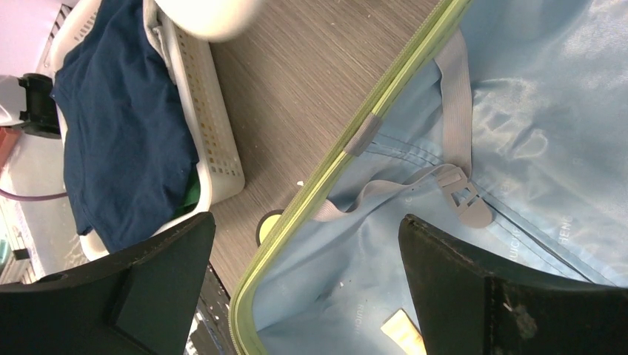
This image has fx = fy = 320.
If arms enter from the left and right edges of the photo and the nearer arm always does the grasp, should the left arm take the luggage?
A: yes
B: no
Answer:
B
If someone blew on the luggage from the side facing away from the middle of the photo, which way would it drift in the image, left or right?
A: right
B: left
Answer:
B
